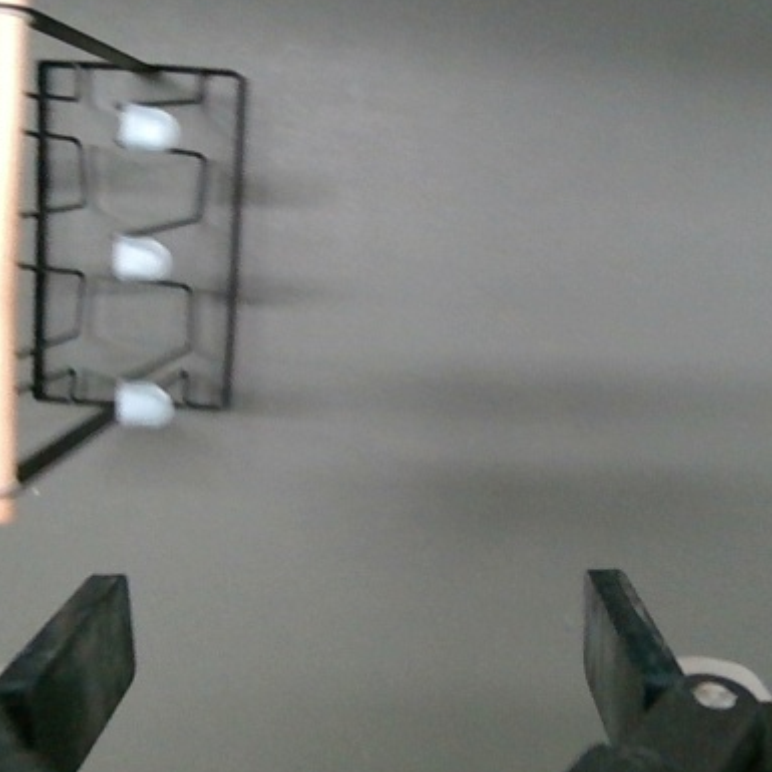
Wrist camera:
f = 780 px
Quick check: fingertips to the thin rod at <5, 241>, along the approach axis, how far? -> The fingertips would come level with the thin rod at <5, 241> after a forward move of 19.7 centimetres.
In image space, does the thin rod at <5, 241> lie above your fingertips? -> Yes.
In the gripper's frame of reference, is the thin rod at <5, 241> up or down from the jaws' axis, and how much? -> The gripper's vertical error to the thin rod at <5, 241>, expressed in its own frame, is 8.5 centimetres up.
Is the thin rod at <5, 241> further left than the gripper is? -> yes
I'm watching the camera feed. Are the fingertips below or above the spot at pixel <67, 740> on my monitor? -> The fingertips appear above the spot at pixel <67, 740> in the image.
